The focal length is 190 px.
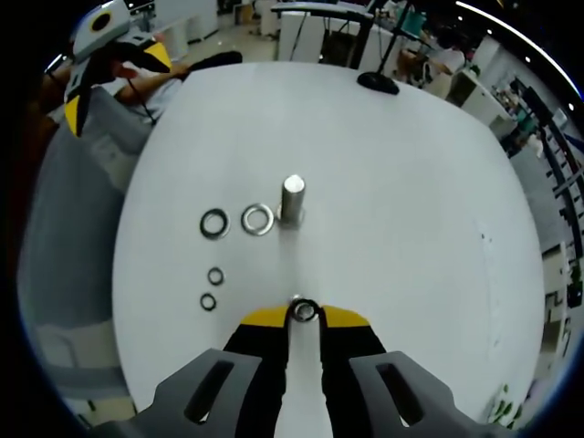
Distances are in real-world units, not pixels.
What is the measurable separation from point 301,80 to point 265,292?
398mm

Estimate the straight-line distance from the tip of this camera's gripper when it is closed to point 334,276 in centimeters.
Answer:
7.3

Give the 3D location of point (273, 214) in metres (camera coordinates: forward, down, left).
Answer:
(0.209, -0.008, 0.027)

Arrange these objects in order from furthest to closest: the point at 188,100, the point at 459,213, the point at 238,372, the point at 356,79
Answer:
the point at 356,79
the point at 188,100
the point at 459,213
the point at 238,372

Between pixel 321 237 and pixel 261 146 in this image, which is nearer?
pixel 321 237

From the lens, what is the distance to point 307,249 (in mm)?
198

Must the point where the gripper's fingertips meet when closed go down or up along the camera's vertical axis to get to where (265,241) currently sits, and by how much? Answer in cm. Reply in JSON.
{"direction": "up", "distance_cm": 4.2}

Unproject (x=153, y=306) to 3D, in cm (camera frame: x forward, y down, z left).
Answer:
(15.5, 9.3, 16.1)

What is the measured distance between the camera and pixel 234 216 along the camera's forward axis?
0.668 ft

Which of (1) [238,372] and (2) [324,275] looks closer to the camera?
(1) [238,372]

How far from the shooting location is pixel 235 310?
16.8cm

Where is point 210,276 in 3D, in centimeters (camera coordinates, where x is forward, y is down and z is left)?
(17.7, 5.5, 9.0)

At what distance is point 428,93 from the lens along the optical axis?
42.3cm

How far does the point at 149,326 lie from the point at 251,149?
25.8cm

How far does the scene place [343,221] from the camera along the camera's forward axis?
214 mm

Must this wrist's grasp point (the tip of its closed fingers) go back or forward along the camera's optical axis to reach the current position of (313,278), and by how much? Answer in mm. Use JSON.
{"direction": "forward", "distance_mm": 62}

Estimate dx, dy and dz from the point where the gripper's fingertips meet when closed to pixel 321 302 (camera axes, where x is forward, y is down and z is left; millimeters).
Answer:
(54, 17, -19)

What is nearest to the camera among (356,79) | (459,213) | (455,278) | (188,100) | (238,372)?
(238,372)

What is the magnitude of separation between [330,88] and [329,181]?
0.795 ft

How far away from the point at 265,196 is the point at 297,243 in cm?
6.5

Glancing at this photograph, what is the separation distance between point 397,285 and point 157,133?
0.430m

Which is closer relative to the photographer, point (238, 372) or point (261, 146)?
point (238, 372)

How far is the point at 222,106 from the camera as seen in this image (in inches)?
10.88

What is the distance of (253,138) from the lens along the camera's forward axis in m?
0.249

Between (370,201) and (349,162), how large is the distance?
6.1 cm

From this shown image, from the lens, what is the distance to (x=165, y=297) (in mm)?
161

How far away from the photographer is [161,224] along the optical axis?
191mm
